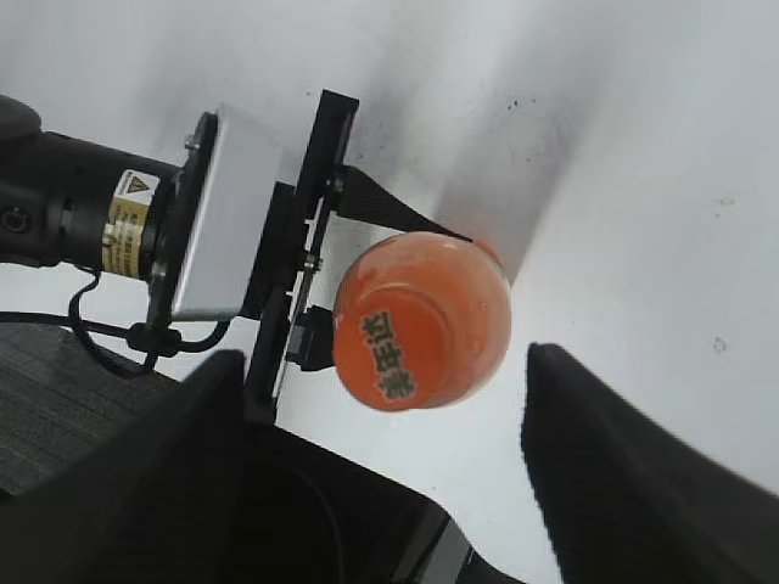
The distance from the gripper fingertips to the cap at (397, 341) is what?
[A] 4.4 cm
[B] 2.6 cm
[C] 1.5 cm
Answer:
B
